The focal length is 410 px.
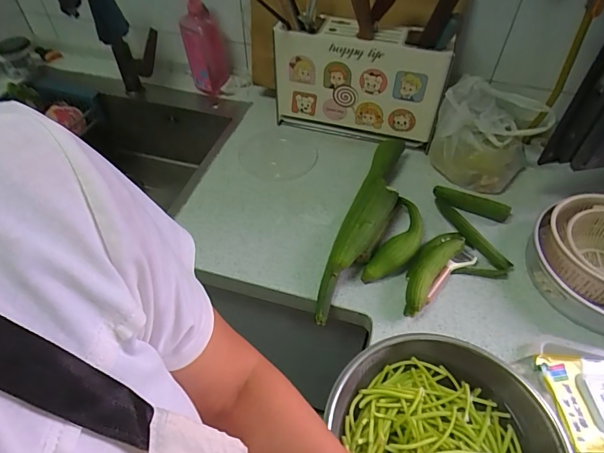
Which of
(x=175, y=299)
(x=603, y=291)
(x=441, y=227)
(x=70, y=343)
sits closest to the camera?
(x=70, y=343)

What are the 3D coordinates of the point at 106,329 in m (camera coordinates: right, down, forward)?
(-0.099, 0.052, 0.207)

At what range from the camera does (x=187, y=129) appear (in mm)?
1081

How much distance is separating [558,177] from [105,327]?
95.6 centimetres

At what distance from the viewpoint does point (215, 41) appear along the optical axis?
0.934 m

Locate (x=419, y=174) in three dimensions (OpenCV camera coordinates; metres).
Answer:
(0.253, -0.112, 0.885)

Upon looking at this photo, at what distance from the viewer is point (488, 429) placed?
495mm

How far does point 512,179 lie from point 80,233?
0.868 m

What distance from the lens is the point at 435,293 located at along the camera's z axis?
69.2 centimetres

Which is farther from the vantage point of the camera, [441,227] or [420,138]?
[420,138]

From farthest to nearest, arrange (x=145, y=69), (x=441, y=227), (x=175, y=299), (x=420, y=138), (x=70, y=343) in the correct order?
(x=145, y=69)
(x=420, y=138)
(x=441, y=227)
(x=175, y=299)
(x=70, y=343)

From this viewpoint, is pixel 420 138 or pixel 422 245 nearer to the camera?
pixel 422 245

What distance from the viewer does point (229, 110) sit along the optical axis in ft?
3.511

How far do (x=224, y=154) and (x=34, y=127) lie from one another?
2.396ft

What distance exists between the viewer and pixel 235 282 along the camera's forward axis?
72.6 cm

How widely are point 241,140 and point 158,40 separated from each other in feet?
1.249

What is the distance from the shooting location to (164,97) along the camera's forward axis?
1102 millimetres

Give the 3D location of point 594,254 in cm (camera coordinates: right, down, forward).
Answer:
(53.6, 5.1, 75.3)

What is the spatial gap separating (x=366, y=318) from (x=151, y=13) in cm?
87.5

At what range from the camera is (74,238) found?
0.651ft

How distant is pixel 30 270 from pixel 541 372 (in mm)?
548

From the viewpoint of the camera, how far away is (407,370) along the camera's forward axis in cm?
53.6

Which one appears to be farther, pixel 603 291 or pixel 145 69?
pixel 145 69
